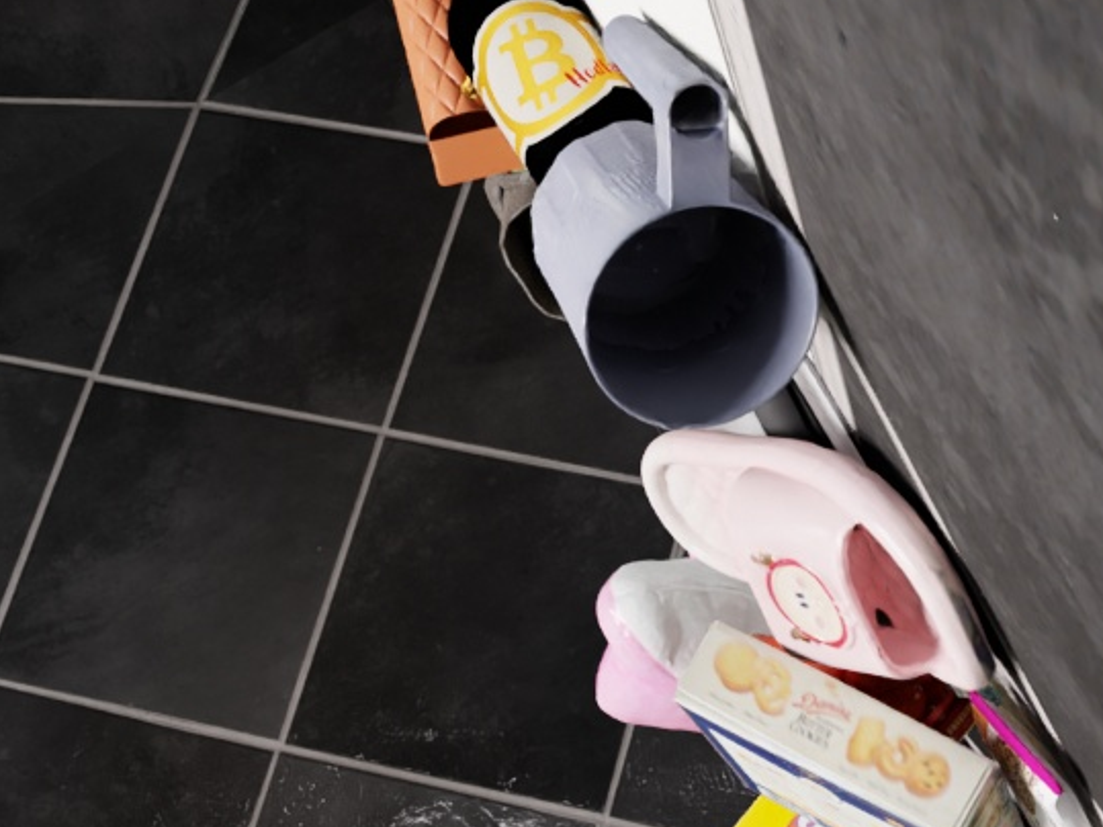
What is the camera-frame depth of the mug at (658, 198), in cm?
66.8
